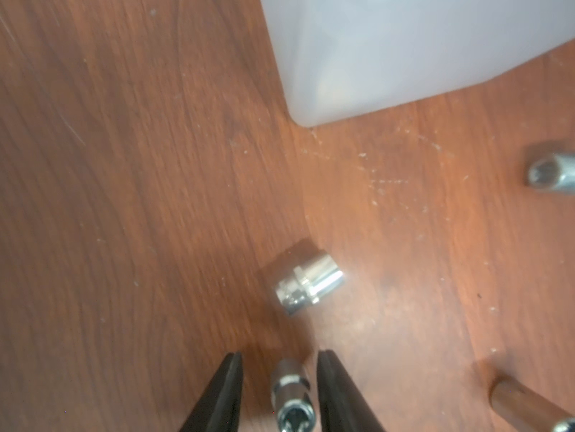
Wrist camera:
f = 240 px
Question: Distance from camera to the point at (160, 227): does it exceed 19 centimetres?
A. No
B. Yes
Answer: A. No

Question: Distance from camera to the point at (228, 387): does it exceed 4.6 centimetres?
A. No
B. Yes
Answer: B. Yes

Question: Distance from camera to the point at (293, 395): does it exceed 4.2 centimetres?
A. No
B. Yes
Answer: B. Yes

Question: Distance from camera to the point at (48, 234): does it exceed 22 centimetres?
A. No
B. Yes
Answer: A. No

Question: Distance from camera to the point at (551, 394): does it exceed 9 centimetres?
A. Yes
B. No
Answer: A. Yes

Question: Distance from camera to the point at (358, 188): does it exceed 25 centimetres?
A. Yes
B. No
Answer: B. No

